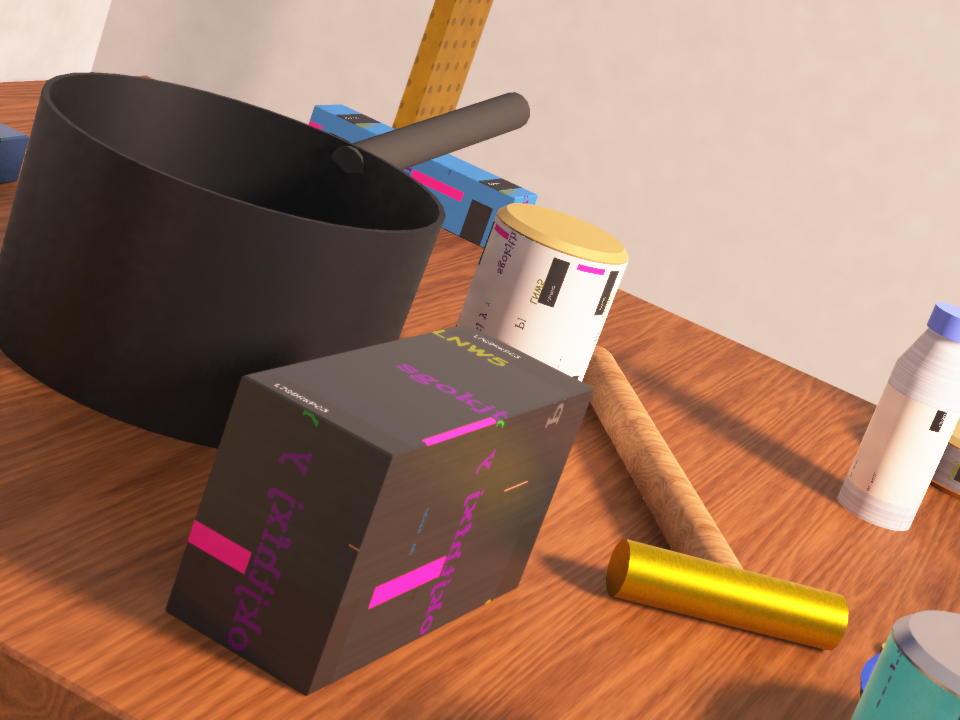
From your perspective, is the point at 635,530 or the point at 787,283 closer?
the point at 635,530

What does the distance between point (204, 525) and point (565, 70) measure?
3447 millimetres

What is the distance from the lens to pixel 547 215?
41.92 inches

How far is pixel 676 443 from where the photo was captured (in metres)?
1.144

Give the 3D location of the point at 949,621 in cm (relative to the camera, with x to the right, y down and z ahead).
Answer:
(16.2, 9.0, 68.8)

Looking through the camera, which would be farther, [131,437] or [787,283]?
[787,283]

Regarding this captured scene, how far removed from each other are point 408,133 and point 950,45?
2915mm

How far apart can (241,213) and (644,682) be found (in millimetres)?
264

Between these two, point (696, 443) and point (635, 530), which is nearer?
point (635, 530)

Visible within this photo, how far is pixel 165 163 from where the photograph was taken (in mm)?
1043

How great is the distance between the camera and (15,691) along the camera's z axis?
678 millimetres

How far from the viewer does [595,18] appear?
159.74 inches

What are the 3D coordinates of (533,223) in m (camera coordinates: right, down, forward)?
(0.028, -0.071, 1.036)

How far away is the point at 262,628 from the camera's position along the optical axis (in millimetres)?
720

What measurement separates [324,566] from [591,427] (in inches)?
16.94

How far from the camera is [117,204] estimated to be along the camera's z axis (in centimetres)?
87.1

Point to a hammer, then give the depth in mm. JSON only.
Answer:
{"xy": [695, 536], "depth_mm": 944}

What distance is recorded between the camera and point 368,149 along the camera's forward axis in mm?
1044

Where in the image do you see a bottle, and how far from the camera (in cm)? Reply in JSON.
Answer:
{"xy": [908, 427], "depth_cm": 111.2}
